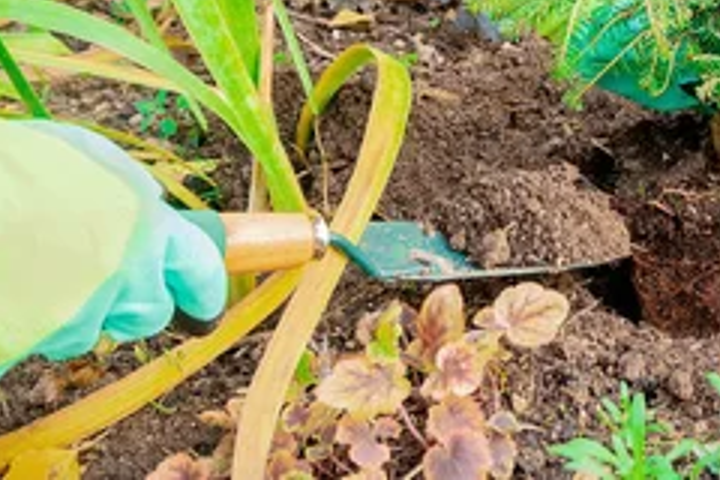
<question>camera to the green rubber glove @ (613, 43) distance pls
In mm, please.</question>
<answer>About 1035 millimetres</answer>
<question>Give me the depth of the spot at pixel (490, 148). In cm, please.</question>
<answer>About 116 centimetres</answer>
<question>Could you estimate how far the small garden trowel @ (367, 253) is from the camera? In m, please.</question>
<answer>About 1.00 metres</answer>
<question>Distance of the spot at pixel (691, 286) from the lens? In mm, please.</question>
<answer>About 1048 millimetres</answer>
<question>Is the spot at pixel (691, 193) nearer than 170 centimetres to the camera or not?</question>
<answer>Yes</answer>
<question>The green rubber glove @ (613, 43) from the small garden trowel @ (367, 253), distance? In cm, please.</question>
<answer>About 16 centimetres</answer>
